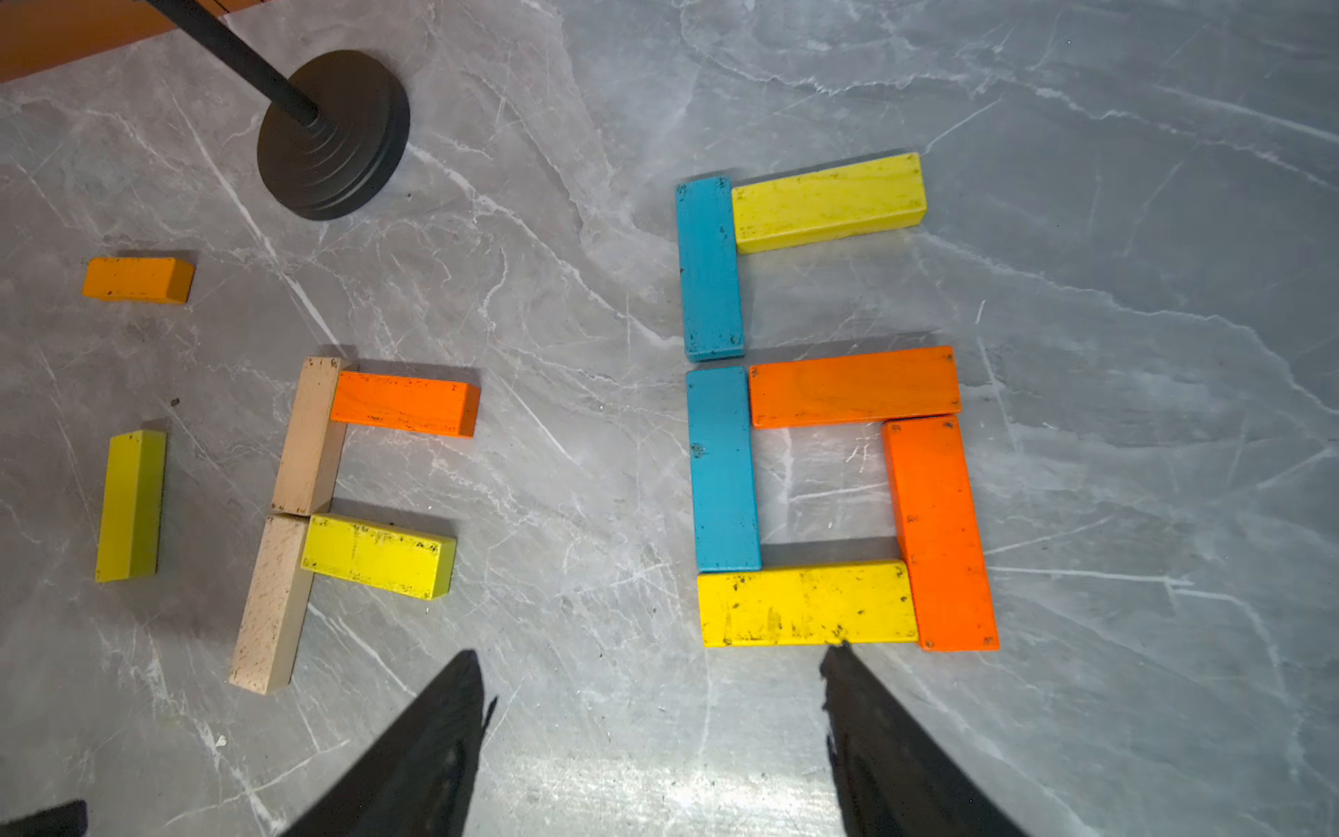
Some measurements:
> Find the depth of the lone orange block.
A. 59 centimetres B. 12 centimetres C. 20 centimetres D. 35 centimetres
D
> Looking at the picture, what's the actual width of the short orange bar at <404, 402>?
A. 4 centimetres B. 6 centimetres C. 3 centimetres D. 8 centimetres
C
> Estimate the distance that separates the scuffed yellow bar at <379, 555> and the microphone stand at <334, 134>.
A. 26 centimetres B. 56 centimetres
A
> I'd like to know which is nearer the camera: the microphone stand or the scuffed yellow bar at <379, 555>.
A. the microphone stand B. the scuffed yellow bar
B
